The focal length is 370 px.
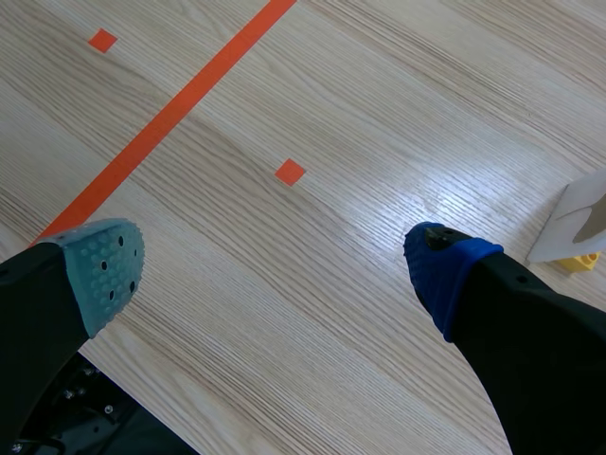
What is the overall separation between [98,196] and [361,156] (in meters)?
0.23

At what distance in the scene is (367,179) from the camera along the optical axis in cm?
32.7

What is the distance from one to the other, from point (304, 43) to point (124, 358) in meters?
0.32

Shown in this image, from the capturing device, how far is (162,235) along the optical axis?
30.4cm

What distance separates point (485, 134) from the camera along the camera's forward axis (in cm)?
34.4

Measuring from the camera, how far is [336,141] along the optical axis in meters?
0.34

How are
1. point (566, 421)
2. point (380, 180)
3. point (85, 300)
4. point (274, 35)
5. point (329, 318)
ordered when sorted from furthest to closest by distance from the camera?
point (274, 35), point (380, 180), point (329, 318), point (85, 300), point (566, 421)

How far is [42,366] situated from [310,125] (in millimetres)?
290

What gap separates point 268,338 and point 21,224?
0.22 metres

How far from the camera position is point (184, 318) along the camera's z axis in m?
0.29

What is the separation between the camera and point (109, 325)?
282mm

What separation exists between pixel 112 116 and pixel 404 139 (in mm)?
265

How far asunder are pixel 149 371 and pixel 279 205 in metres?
0.16

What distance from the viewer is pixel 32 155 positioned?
0.32m

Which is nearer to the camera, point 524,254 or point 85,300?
point 85,300

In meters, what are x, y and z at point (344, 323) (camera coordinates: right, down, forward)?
(0.028, 0.078, 0.295)

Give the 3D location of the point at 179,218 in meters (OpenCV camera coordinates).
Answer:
(-0.108, -0.006, 0.308)

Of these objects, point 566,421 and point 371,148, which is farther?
point 371,148

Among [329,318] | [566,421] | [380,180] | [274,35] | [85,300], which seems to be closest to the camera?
[566,421]

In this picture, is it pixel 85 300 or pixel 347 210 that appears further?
pixel 347 210

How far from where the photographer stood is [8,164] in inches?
12.25

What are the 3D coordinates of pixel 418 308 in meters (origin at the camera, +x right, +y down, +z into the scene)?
(0.089, 0.067, 0.300)

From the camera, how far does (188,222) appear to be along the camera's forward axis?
0.31m
